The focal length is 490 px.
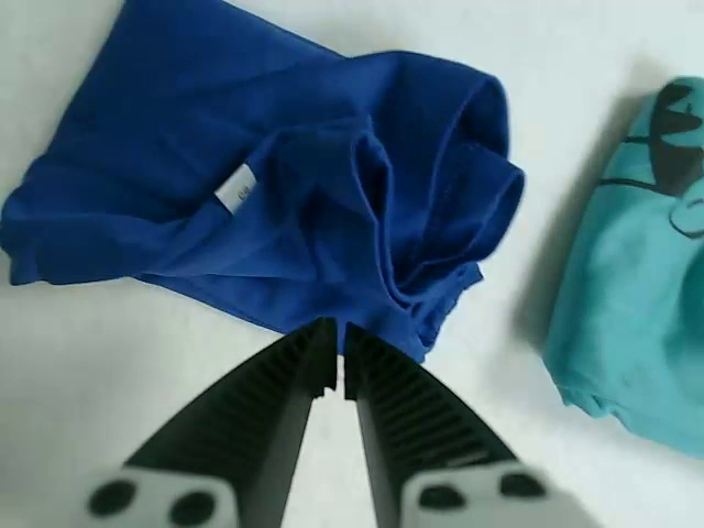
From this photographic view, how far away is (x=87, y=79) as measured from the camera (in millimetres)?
202

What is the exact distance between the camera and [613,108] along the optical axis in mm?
223

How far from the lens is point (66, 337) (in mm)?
208

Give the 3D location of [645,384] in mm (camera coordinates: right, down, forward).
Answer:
(111, 47, 196)

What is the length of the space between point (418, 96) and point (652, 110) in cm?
10.0

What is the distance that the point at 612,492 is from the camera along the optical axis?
23.2 cm

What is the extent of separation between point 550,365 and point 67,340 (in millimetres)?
200

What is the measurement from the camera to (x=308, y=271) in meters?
0.201

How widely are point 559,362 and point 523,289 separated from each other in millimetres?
38

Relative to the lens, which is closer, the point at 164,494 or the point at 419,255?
the point at 164,494

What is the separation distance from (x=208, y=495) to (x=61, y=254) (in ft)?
0.498

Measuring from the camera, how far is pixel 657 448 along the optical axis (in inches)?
9.16

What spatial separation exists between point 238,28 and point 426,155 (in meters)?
0.092

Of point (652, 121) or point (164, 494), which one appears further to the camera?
point (652, 121)

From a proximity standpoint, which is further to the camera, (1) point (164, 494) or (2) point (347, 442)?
(2) point (347, 442)

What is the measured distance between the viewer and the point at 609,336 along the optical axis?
195 mm

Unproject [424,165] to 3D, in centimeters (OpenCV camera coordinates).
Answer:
(2.4, -3.9, 19.6)

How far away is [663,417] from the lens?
198 mm

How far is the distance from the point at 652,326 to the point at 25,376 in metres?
0.260

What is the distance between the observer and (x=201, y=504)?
7.1cm

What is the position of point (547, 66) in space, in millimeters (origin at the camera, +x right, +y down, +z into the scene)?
(81, -87, 220)
